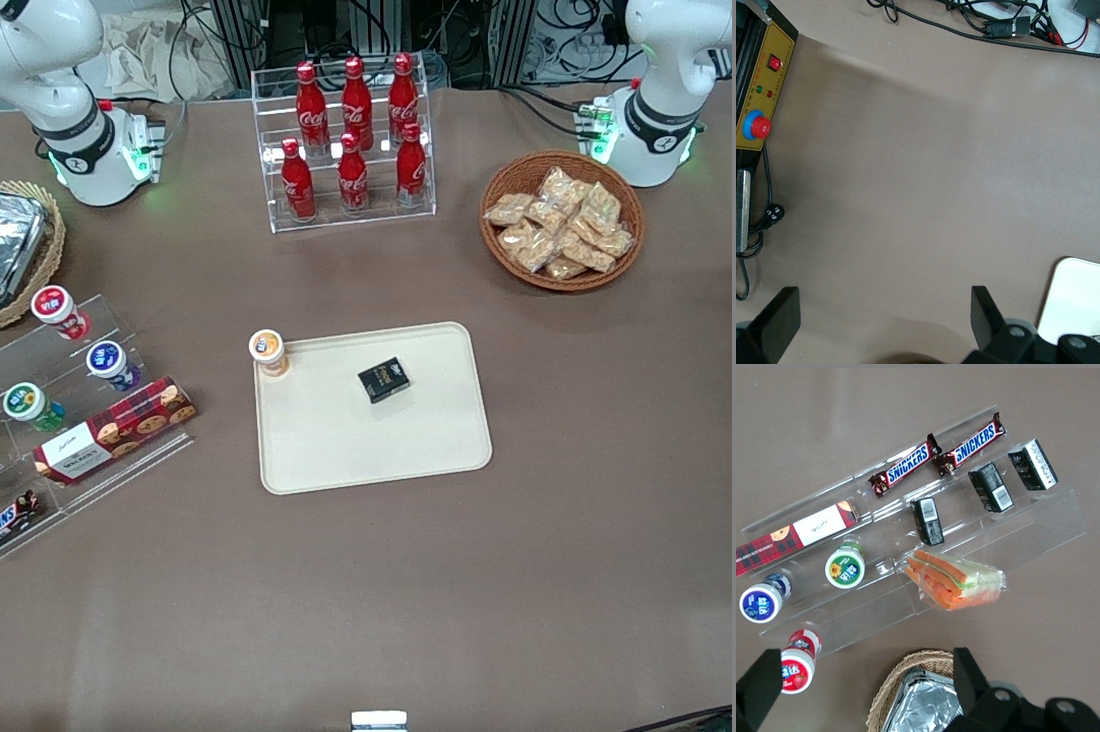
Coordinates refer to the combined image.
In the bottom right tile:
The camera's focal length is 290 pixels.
Query: Looking at the image, how far left or right of the fingertips is the sandwich at column 954, row 578? In centimetres, please. Reply in plain English.
Result: Approximately 8.5 cm right.
Query: Guess how far the sandwich at column 954, row 578 is from the lens. In centimetres, please. Reply in plain English.
Result: Estimated at 33.6 cm.
